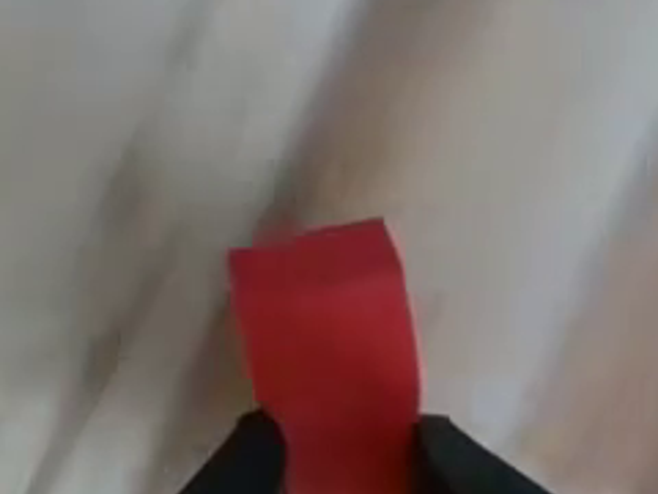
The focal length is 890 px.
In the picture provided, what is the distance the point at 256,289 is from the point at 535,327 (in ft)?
0.14

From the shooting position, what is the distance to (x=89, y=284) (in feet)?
0.37

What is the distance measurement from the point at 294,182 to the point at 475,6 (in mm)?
32

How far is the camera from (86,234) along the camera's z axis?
11.2cm

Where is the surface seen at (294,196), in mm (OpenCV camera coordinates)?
(-5, -6, 115)

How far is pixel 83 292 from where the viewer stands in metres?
0.11

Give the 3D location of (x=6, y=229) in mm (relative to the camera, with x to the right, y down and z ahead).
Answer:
(-41, -2, 110)

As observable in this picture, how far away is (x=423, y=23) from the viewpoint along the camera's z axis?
11.6cm

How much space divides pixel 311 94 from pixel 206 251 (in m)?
0.02

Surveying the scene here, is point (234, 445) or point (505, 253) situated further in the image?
point (505, 253)

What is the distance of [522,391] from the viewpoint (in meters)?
0.12

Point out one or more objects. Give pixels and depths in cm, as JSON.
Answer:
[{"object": "short red crayon", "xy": [322, 396], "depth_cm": 10.0}]

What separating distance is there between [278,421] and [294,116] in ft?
0.13

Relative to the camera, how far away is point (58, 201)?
0.11m

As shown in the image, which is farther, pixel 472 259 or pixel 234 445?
pixel 472 259

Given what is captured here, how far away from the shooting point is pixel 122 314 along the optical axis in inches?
4.46

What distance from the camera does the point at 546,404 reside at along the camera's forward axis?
12.4 centimetres
